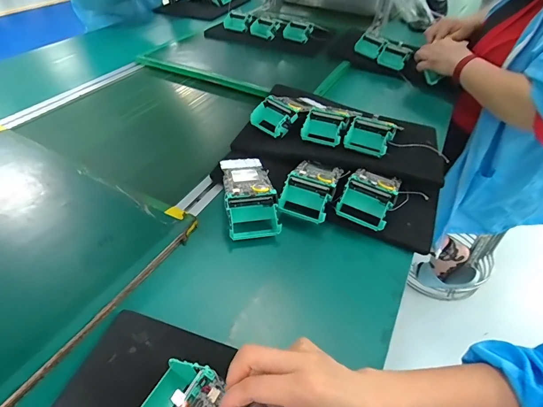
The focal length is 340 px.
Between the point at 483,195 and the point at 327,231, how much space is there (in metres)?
0.658

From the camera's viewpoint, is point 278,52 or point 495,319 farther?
point 495,319

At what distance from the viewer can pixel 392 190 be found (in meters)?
0.485

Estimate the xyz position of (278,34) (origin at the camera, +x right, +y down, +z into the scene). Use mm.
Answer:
(20, -502, 1021)

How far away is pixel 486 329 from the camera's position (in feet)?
4.474

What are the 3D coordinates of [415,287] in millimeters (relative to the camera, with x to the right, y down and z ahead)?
(570, 335, 1368)

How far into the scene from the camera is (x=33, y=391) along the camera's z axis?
0.324 meters

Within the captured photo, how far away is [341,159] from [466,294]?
1080 mm

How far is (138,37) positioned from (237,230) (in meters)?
1.162

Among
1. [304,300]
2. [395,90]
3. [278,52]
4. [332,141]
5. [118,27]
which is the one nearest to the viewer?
[304,300]

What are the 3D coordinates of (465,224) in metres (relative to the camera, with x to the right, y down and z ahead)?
(0.572, 0.061, 1.016)

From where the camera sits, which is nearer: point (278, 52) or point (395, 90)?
point (395, 90)

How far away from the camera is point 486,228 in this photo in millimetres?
1020

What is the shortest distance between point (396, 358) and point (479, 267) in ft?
1.745

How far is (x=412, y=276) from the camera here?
135.9 centimetres

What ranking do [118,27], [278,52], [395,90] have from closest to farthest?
1. [395,90]
2. [278,52]
3. [118,27]

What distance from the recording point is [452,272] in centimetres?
117.3

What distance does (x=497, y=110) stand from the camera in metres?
0.769

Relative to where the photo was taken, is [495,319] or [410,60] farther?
[495,319]

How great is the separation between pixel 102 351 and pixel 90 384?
31 millimetres

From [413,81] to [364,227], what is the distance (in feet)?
1.961

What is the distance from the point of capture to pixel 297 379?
24.1cm

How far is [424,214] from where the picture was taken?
52.1 cm
